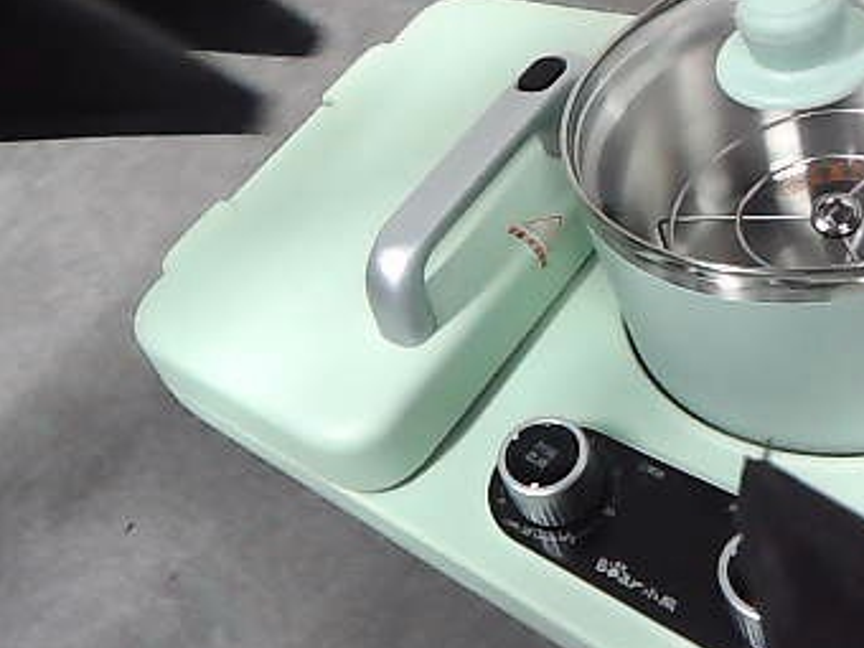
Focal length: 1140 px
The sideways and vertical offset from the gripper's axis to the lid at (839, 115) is 15.1 cm right and 2.3 cm down.
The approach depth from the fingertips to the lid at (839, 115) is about 23.5 cm.
